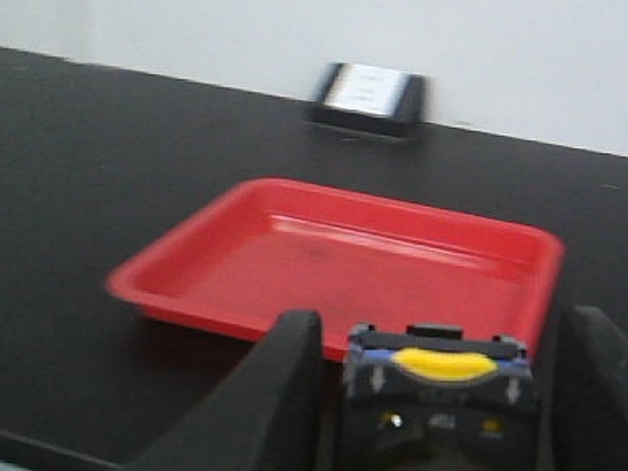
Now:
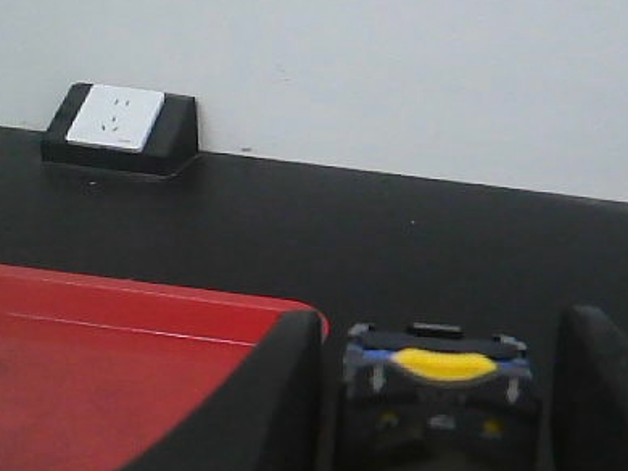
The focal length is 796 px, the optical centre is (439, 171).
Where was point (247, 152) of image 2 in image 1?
[461, 125]
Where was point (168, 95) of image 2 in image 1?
[407, 74]
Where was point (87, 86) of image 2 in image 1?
[341, 64]
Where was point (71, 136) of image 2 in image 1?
[331, 102]
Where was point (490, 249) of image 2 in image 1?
out of view
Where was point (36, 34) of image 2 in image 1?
[304, 22]
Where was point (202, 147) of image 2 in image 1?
[425, 119]
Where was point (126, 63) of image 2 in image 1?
[371, 47]
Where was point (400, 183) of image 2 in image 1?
[591, 157]
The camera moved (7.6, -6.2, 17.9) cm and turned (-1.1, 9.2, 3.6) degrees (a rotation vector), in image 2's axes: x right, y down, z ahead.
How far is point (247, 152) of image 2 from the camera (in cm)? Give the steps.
Match in image 1: (461, 125)
Lens distortion: small
With the camera's turn undone = (461, 125) rotated by (1.1, -9.2, -3.6) degrees = (329, 112)
Shift in x = 329 − 247 = 82 px
Pixels from centre = 329 − 439 = -110 px
Depth = (focal length × move right − pixels from centre × move ahead) / shift = (796 × 7.6 − (-110) × 17.9) / 82 = (6049.6 − (-1969)) / 82 = 8018.6 / 82 = 97.8 cm
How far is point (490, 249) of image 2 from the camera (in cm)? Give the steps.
Match in image 1: out of view, so can't triangulate
Depth by eye ≈ 79.8 cm
